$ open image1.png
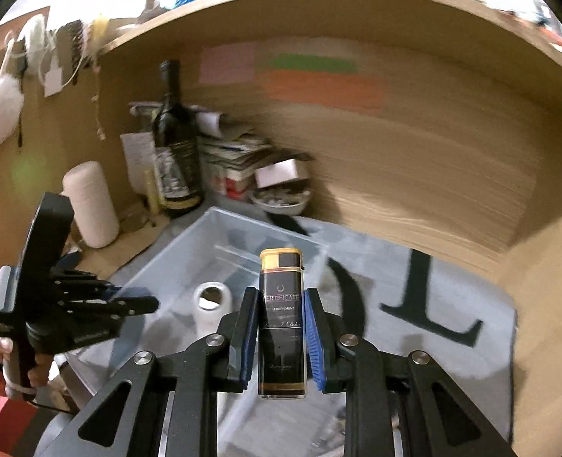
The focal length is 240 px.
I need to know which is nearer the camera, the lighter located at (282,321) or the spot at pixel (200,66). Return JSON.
{"answer": "lighter located at (282,321)"}

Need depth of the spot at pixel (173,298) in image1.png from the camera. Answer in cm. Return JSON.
{"answer_cm": 26}

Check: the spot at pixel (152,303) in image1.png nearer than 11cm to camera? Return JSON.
{"answer": false}

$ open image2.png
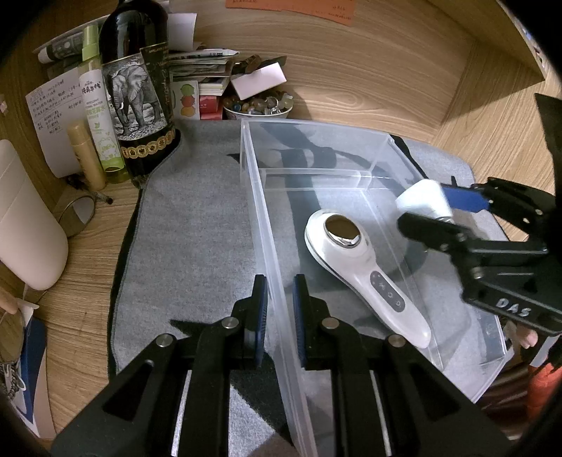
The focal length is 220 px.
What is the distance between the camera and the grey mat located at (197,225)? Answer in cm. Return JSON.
{"answer_cm": 19}

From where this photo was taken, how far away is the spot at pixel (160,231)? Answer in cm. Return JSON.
{"answer_cm": 18}

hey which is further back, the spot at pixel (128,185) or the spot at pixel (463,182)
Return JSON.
{"answer": "spot at pixel (463,182)"}

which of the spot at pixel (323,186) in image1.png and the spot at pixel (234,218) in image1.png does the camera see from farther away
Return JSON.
{"answer": "spot at pixel (323,186) in image1.png"}

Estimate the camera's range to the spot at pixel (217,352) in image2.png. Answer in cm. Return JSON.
{"answer_cm": 6}

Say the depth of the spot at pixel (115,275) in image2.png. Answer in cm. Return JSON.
{"answer_cm": 15}

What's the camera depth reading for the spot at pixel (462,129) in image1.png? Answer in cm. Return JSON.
{"answer_cm": 26}

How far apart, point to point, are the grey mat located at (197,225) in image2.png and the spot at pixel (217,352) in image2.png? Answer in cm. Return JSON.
{"answer_cm": 15}

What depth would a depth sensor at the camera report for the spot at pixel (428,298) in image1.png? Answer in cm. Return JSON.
{"answer_cm": 28}

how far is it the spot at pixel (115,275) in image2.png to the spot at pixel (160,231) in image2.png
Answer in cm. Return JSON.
{"answer_cm": 6}

